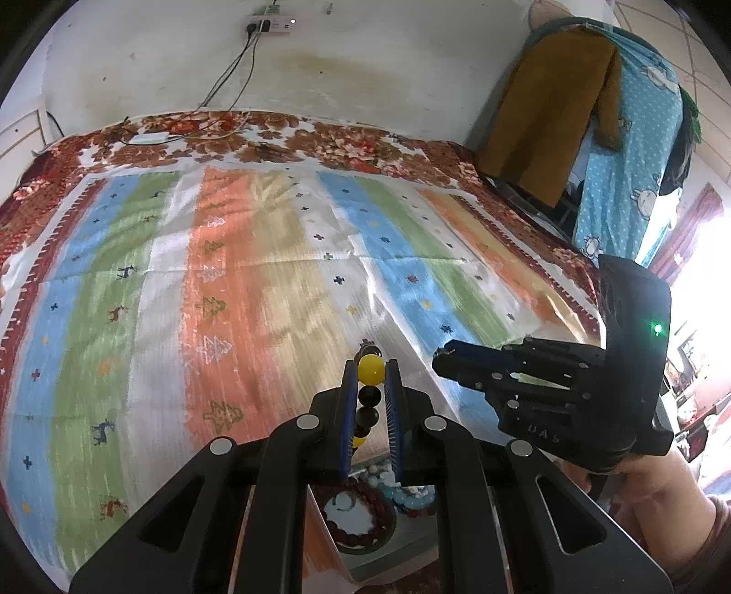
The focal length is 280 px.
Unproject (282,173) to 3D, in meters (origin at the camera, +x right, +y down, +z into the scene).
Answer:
(-0.233, -0.337, 0.660)

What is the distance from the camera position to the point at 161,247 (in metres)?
0.36

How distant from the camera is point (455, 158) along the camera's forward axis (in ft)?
3.71

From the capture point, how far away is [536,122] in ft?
3.02

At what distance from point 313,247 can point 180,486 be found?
0.45 meters

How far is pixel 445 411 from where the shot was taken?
12.12 inches

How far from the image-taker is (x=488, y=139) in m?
1.08

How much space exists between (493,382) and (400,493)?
151mm

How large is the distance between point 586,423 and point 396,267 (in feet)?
1.41

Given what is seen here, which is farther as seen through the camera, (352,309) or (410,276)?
(410,276)

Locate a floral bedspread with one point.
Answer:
[346,141]

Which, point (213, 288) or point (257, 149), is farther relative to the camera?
point (257, 149)

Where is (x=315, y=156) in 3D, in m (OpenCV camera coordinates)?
(-0.177, -0.467, 0.809)

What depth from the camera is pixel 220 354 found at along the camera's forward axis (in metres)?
0.28

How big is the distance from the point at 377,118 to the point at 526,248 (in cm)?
82.1

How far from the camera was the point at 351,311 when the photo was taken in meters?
0.40

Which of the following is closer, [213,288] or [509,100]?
[213,288]

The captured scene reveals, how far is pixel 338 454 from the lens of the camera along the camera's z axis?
6.7 cm
